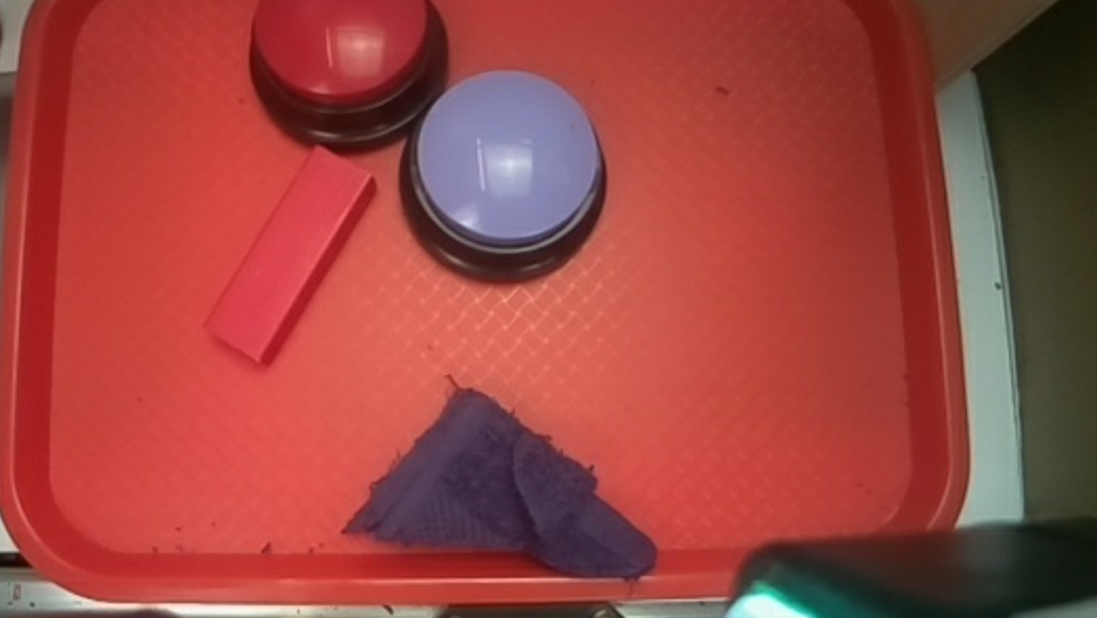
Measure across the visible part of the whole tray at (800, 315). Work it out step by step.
Physical size ≈ 42.9 cm
Opposite edges: (3, 260), (951, 260)
Size in the image = 951 − 3 = 948 px
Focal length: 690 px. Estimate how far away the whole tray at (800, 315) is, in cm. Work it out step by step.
Distance from the camera = focal length × physical size / size in the image = 690 × 42.9 / 948 = 31.2 cm
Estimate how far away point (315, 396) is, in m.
0.308
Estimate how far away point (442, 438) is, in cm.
29.4
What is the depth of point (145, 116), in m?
0.320
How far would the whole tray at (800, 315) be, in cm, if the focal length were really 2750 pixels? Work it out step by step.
Distance from the camera = focal length × physical size / size in the image = 2750 × 42.9 / 948 = 124.4 cm
